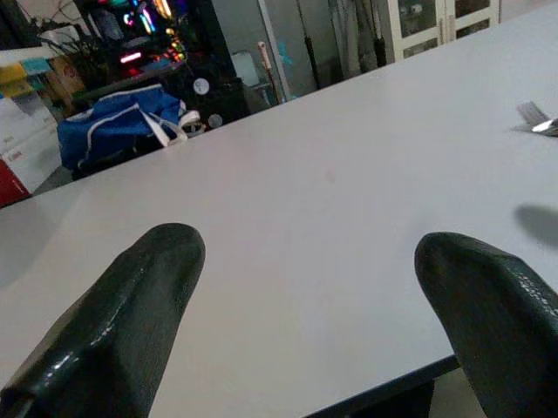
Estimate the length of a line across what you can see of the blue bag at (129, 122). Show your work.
True span ≈ 30.9 cm
Opposite edges: (60, 140), (184, 108)
Span in the image = √((184 − 60)² + (140 − 108)²) = 128 px
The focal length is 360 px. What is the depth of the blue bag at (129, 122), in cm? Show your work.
Depth = focal length × true span / span in the image = 360 × 30.9 / 128 = 86.9 cm
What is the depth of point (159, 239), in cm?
8.5
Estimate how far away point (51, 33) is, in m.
1.108
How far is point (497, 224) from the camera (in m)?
0.288
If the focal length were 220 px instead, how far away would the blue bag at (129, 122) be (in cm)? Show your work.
Depth = focal length × true span / span in the image = 220 × 30.9 / 128 = 53.1 cm
